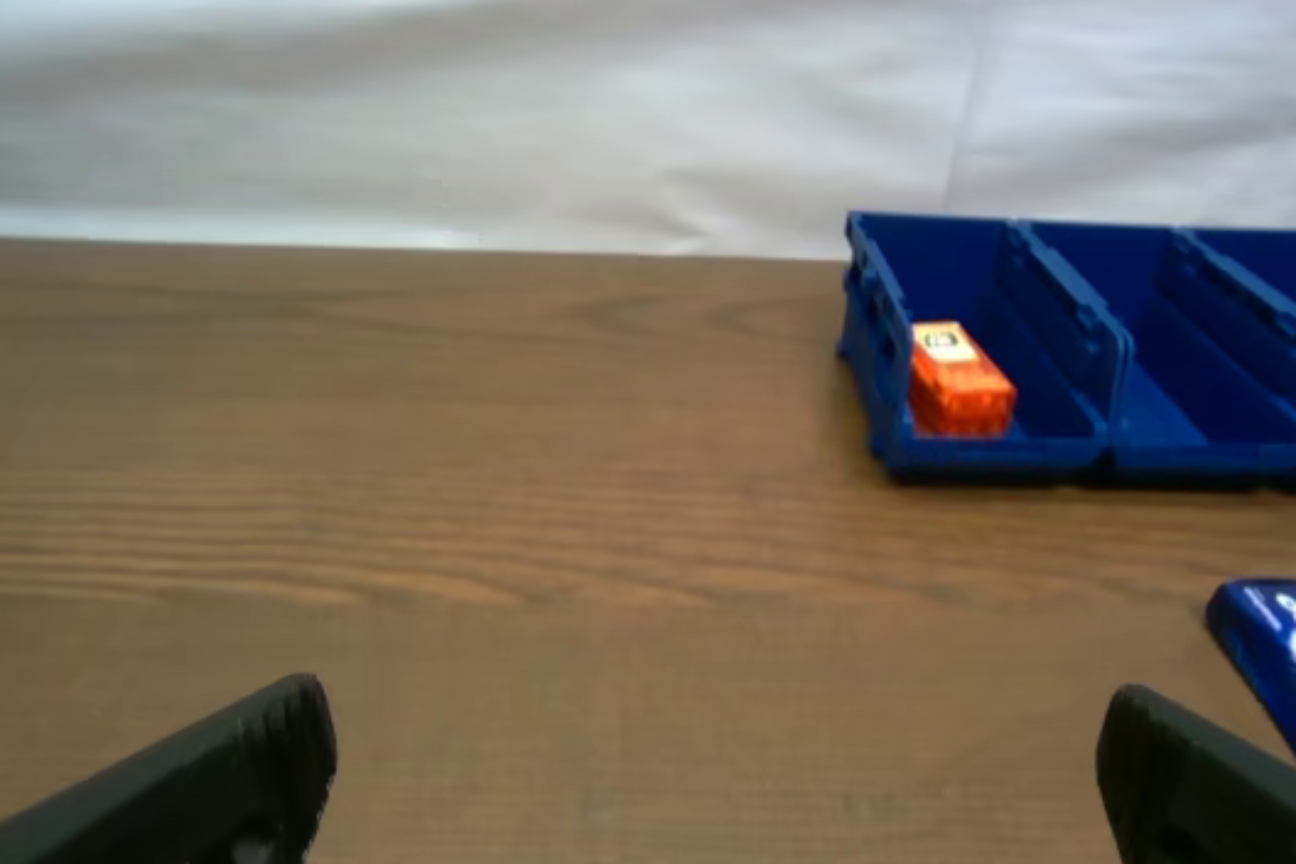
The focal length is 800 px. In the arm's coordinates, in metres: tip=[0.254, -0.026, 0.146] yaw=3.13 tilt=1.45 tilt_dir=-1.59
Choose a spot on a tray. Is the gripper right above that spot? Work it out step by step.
Tray: pixel (1208, 447)
Where the gripper would land: below the image
Error right in the image ~ 0.229 m
Error up in the image ~ 0.258 m
Image right, in the arm's axes = (cos(yaw), sin(yaw)) = (cos(3.13), sin(3.13)) = (-1.000, 0.012)
Image up, in the arm's axes = (-sin(yaw), cos(yaw)) = (-0.012, -1.000)
Move = error right * image right + error up * image up = 0.229 * (-1.000, 0.012) + 0.258 * (-0.012, -1.000) = (-0.232, -0.255) m
Goal = tip + move = (0.254, -0.026) + (-0.232, -0.255) = (0.022, -0.281) m
Length of the move = sqrt((-0.232)**2 + (-0.255)**2) = 0.345 m
Lined up (within 0.02 m)? 0.345 >= 0.02, so no
